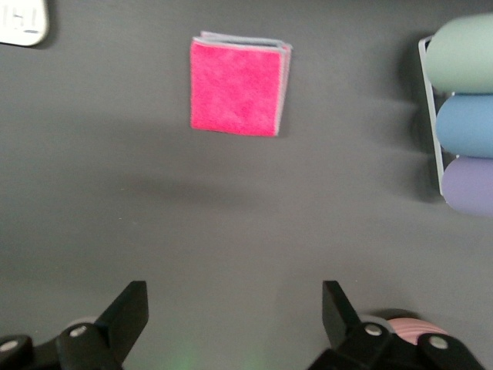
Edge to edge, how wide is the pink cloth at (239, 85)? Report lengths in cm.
12.5 centimeters
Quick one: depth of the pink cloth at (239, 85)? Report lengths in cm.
38.9 centimeters
